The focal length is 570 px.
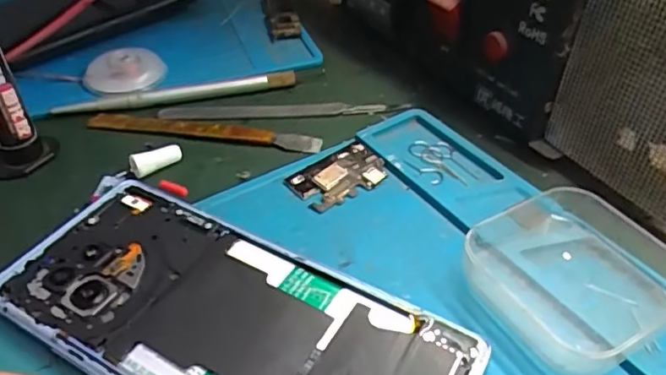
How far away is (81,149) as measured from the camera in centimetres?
28.5

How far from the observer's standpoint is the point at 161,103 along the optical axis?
0.990ft

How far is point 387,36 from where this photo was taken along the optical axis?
1.033 feet

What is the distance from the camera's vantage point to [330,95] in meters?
0.30

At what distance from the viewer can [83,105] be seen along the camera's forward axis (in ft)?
0.98

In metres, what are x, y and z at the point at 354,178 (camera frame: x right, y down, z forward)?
(0.010, -0.004, 0.253)

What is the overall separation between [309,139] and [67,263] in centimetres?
12.2

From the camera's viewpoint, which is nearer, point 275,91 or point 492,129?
point 492,129

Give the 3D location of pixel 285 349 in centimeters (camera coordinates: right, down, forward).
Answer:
(-1.5, 5.1, 17.9)

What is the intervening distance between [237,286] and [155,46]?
0.21 metres

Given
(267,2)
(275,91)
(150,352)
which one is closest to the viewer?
(150,352)

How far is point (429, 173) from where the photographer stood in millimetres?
257

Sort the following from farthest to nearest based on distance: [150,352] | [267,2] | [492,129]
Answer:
[267,2] → [492,129] → [150,352]

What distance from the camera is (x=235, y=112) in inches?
11.72

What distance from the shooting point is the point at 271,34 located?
357 millimetres

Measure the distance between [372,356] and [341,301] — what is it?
23mm

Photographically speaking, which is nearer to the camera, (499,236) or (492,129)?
(499,236)

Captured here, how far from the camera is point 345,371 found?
0.17m

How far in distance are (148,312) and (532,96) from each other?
18.0 cm

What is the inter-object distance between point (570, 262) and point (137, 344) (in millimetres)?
155

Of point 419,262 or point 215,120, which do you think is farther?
point 215,120

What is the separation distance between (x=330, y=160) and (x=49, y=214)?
0.415 feet

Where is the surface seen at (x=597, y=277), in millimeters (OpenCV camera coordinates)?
(97, 33, 207)
